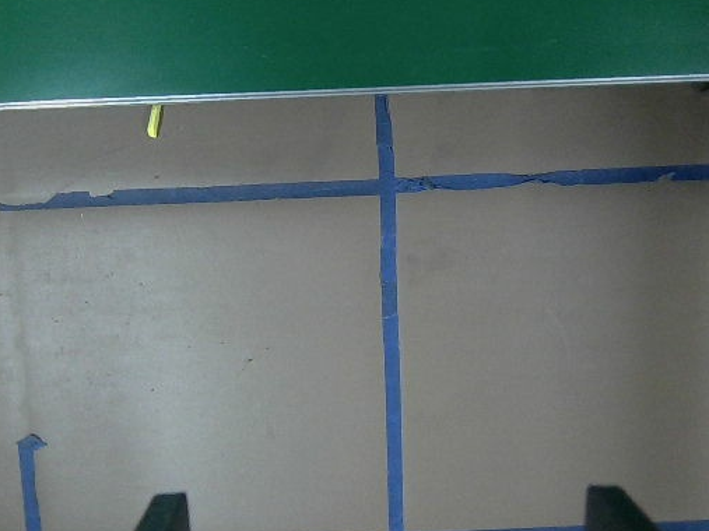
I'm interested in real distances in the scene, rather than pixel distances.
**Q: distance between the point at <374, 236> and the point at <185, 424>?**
Measured point to point, the point at <374, 236> and the point at <185, 424> are 7.1 inches apart.

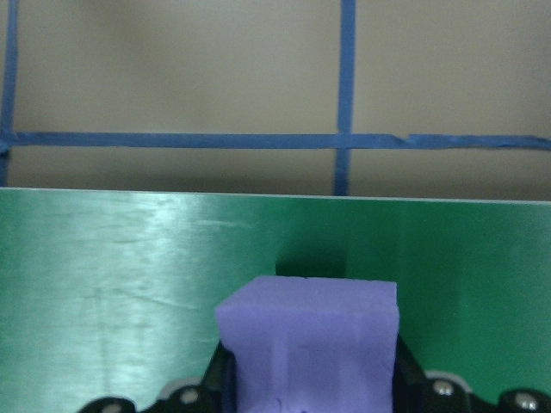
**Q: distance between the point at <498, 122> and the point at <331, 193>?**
Measured point to point, the point at <498, 122> and the point at <331, 193> are 4.6 inches apart.

